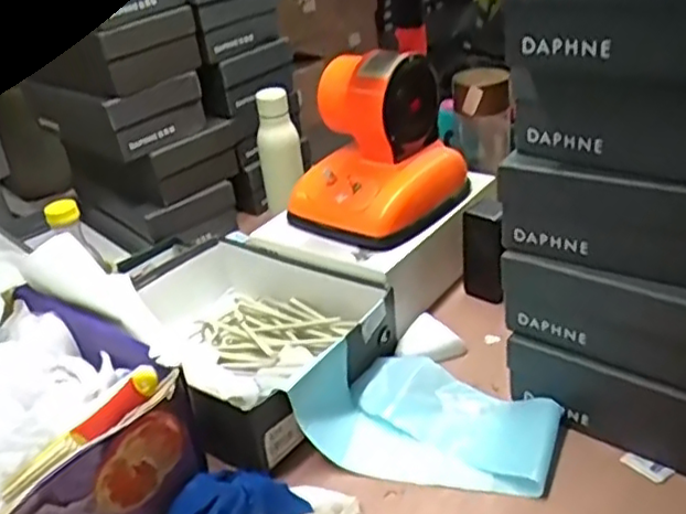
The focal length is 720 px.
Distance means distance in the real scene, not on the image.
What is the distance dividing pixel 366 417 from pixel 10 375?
1.197 feet

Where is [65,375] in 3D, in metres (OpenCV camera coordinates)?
(-0.281, 0.120, 0.733)

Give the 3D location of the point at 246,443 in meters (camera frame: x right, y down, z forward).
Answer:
(-0.097, 0.188, 0.726)

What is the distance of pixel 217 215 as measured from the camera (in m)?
1.193

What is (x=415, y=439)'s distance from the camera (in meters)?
0.758

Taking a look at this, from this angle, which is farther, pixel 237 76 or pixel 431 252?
pixel 237 76

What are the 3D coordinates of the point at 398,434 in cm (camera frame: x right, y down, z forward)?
(5.9, 18.8, 76.8)

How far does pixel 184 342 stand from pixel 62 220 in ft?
0.763

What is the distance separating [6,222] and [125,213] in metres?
1.663

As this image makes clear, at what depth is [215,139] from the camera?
115.0 cm

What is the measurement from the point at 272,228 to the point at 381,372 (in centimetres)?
26.3

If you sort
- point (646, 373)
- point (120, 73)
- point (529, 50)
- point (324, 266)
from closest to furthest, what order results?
point (529, 50), point (646, 373), point (324, 266), point (120, 73)

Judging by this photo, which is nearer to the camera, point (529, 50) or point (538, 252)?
point (529, 50)

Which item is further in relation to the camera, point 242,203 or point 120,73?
point 242,203

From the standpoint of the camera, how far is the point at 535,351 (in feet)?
2.421

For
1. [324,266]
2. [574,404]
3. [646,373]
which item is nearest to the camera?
[646,373]

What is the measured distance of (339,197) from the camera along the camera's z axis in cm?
91.7

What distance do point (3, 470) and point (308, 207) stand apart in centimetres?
47.7

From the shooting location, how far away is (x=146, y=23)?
3.328ft

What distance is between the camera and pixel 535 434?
735 millimetres

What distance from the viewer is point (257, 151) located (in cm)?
114.3

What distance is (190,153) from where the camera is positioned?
44.14 inches

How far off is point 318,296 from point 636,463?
1.351ft
